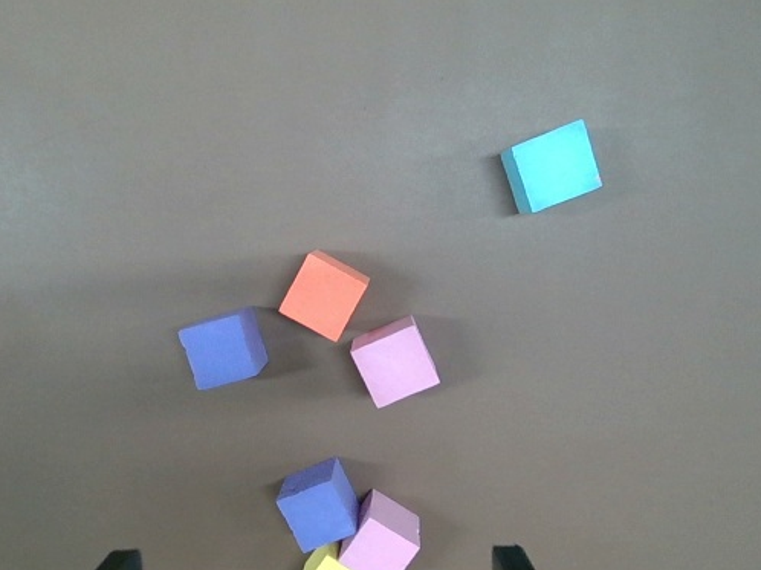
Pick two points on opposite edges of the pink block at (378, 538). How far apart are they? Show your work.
Physical span ≈ 5.9 cm
Endpoints: (360, 527), (412, 559)
Span in pixels = √((412 − 360)² + (559 − 527)²) = 61 px
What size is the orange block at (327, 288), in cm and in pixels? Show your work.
Physical span ≈ 6.4 cm
Endpoints: (307, 326), (341, 263)
Span in pixels = √((341 − 307)² + (326 − 263)²) = 72 px
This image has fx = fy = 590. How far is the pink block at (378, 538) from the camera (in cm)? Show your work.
Depth = focal length × physical span / span in pixels = 590 × 5.9 / 61 = 57.1 cm
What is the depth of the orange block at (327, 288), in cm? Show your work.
Depth = focal length × physical span / span in pixels = 590 × 6.4 / 72 = 52.4 cm
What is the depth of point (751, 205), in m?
0.540
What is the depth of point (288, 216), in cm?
56.9
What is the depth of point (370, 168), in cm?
55.5
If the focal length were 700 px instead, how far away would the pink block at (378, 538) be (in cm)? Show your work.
Depth = focal length × physical span / span in pixels = 700 × 5.9 / 61 = 67.7 cm
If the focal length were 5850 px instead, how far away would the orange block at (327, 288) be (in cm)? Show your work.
Depth = focal length × physical span / span in pixels = 5850 × 6.4 / 72 = 520.0 cm
